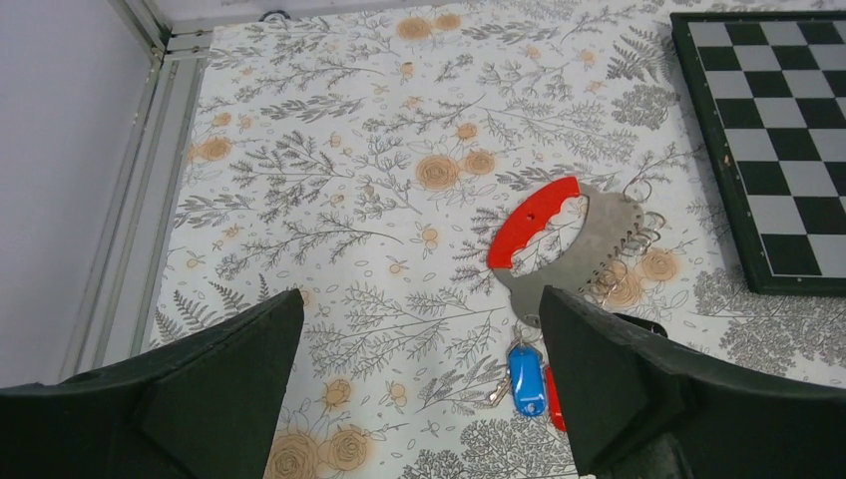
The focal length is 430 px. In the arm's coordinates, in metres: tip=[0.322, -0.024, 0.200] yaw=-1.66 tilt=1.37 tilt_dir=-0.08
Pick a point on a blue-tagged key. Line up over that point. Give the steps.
Blue-tagged key: pixel (524, 356)
Going straight down, the gripper lands at: (432, 392)
Error right in the picture ≈ 0.068 m
Error up in the picture ≈ 0.023 m
Picture right, in the arm's axes = (cos(yaw), sin(yaw)) = (cos(-1.66), sin(-1.66)) = (-0.089, -0.996)
Picture up, in the arm's axes = (-sin(yaw), cos(yaw)) = (0.996, -0.089)
Move = error right × picture right + error up × picture up = 0.068 × (-0.089, -0.996) + 0.023 × (0.996, -0.089) = (0.017, -0.070) m
New position = tip + move = (0.322, -0.024) + (0.017, -0.070) = (0.339, -0.094) m
Length of the move = √(0.017² + (-0.070)²) = 0.072 m
Lined up to begin with (within 0.02 m)? 0.072 ≥ 0.02, so no
